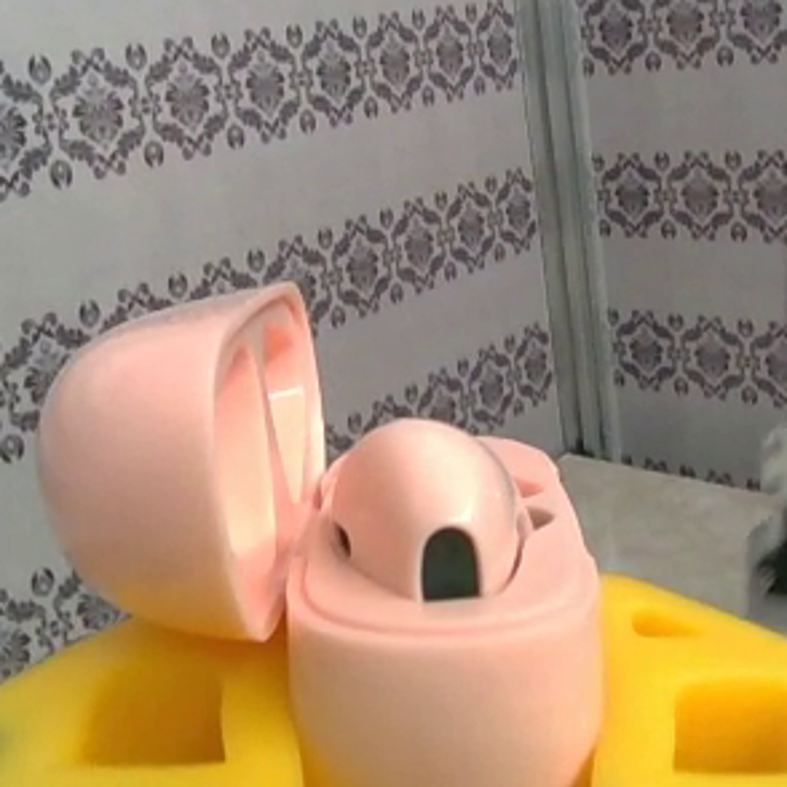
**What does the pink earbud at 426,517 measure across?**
0.5 inches.

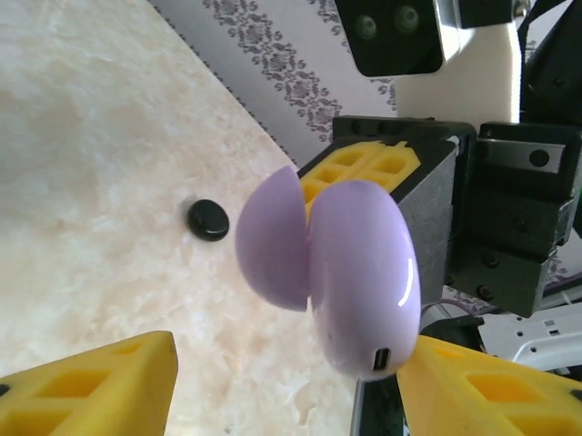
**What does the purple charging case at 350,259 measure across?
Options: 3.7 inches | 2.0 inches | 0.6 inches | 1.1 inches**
2.0 inches

